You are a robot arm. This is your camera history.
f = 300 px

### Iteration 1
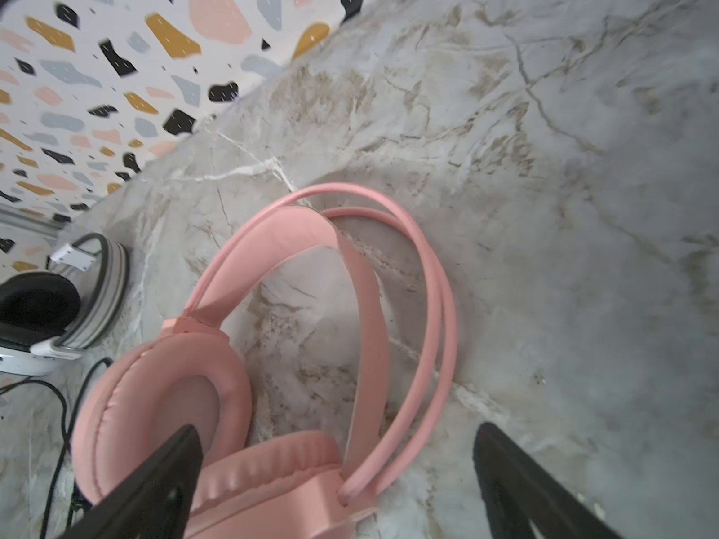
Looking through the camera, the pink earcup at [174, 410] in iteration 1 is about 17.4 cm away.
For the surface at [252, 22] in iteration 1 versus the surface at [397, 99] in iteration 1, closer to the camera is the surface at [397, 99] in iteration 1.

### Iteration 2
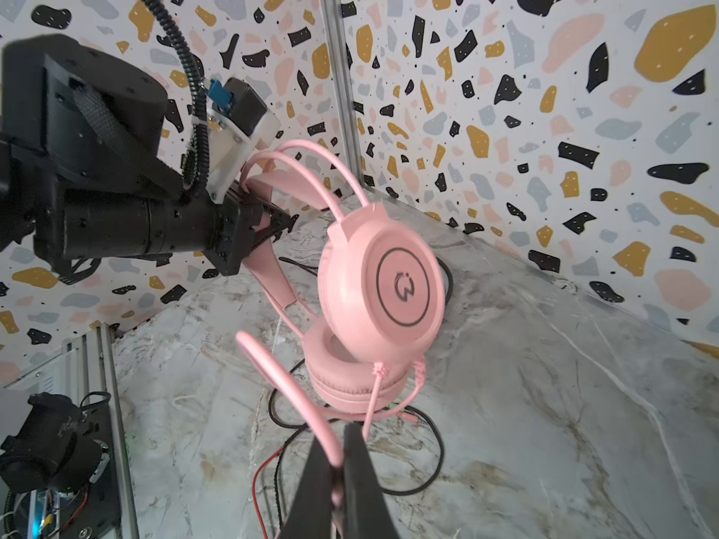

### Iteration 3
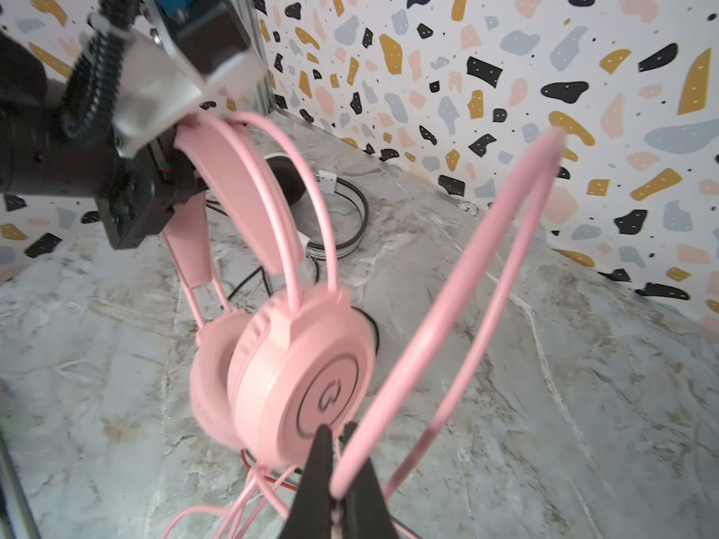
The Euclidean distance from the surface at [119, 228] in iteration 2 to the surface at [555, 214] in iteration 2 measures 60.7 cm.
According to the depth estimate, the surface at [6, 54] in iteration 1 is 32.6 cm from the camera.

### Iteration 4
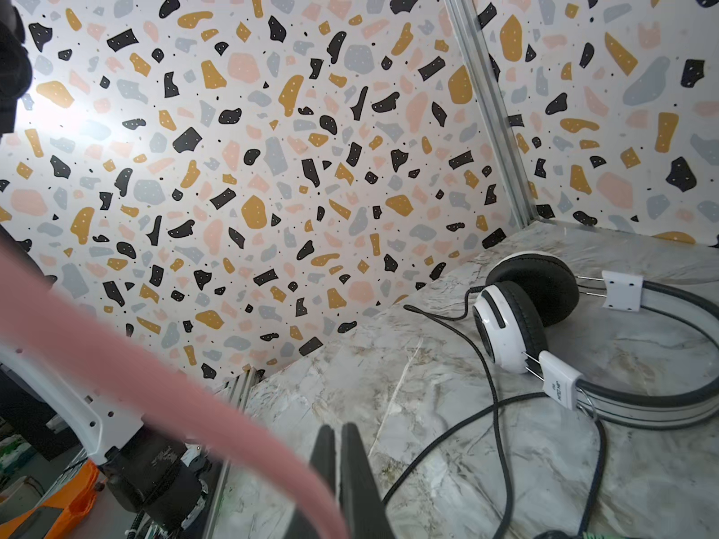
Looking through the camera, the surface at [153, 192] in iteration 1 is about 42.2 cm away.

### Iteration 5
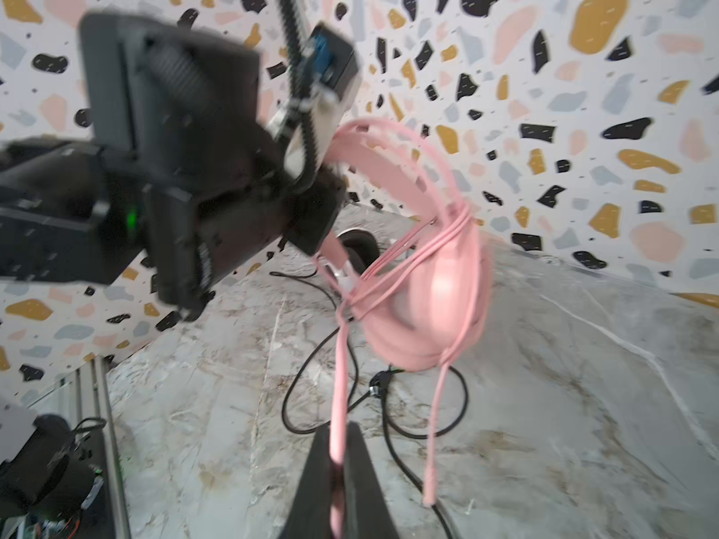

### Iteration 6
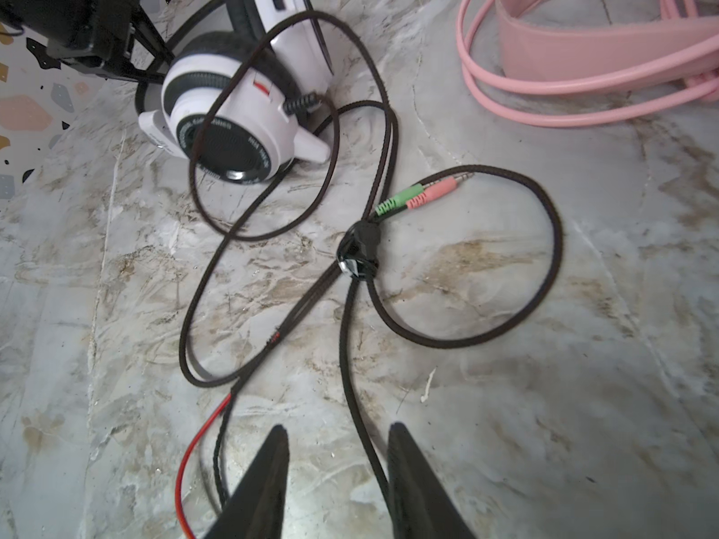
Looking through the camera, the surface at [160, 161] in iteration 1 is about 43.7 cm away.
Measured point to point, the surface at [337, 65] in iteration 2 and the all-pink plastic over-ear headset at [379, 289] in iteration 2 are 69.9 cm apart.
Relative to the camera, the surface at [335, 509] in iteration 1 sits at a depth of 11.2 cm.
